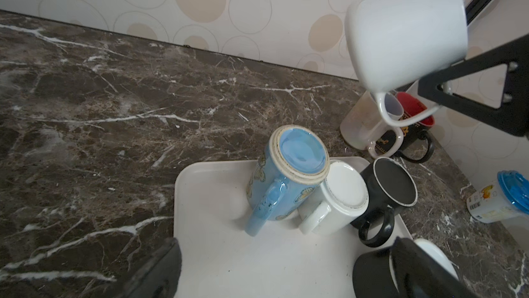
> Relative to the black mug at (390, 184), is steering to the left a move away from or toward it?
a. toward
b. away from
b
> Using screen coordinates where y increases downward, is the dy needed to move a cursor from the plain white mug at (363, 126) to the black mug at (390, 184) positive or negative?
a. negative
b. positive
b
